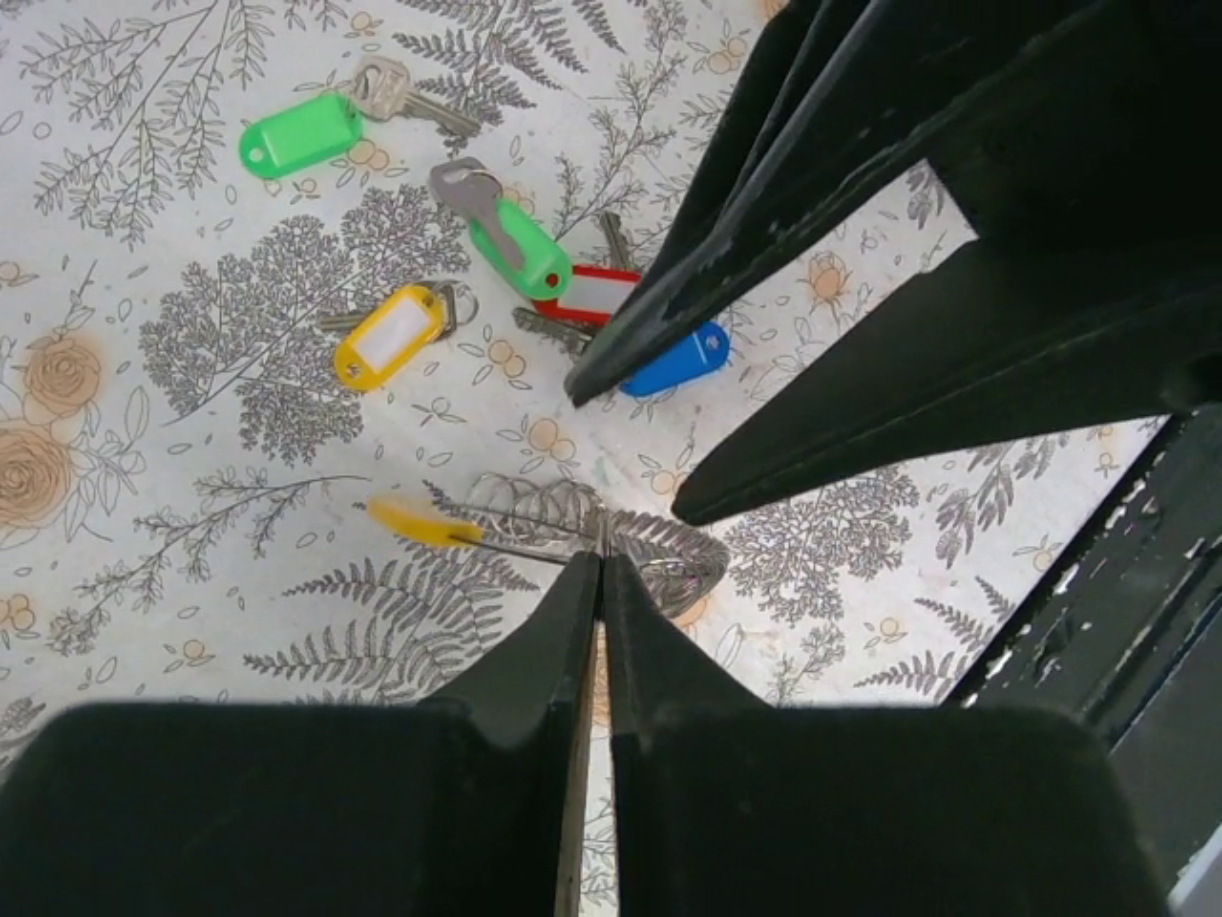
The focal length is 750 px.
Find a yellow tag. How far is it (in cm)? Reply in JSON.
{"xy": [409, 319], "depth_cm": 28.3}
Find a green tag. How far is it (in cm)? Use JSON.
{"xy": [312, 132], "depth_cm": 28.3}
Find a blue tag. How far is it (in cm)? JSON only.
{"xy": [701, 352], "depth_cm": 29.4}
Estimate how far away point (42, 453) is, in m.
0.275
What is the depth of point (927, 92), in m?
0.081
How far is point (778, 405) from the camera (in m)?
0.130
